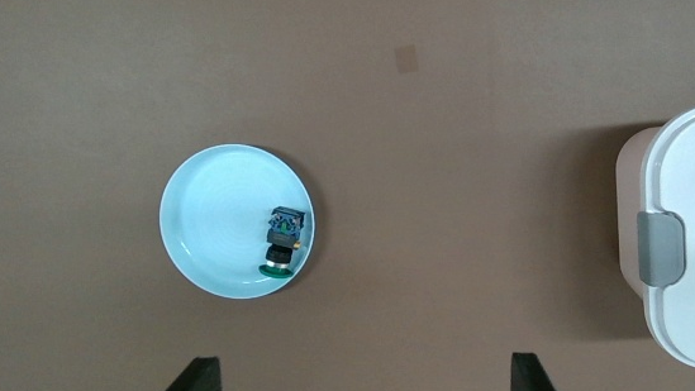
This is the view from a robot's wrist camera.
object width the pale blue plate:
0.182 m.
the pale blue plate depth value:
0.584 m.
